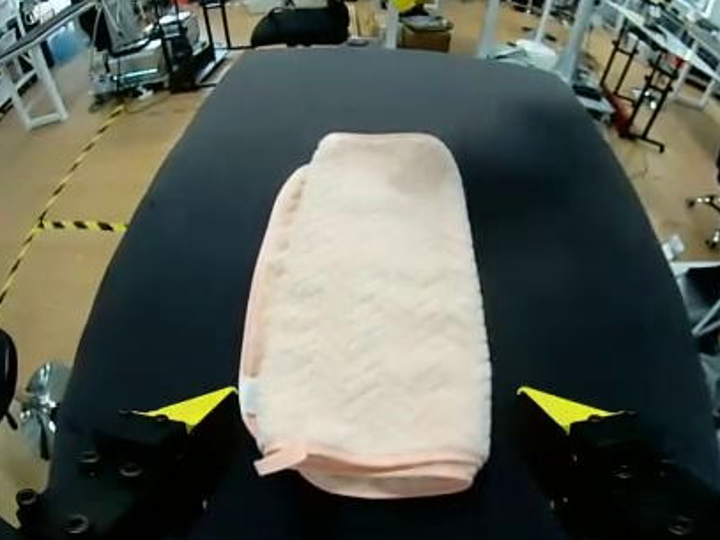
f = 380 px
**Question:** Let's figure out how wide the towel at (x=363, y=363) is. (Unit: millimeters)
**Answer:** 205

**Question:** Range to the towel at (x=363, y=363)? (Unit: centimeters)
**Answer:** 27.6

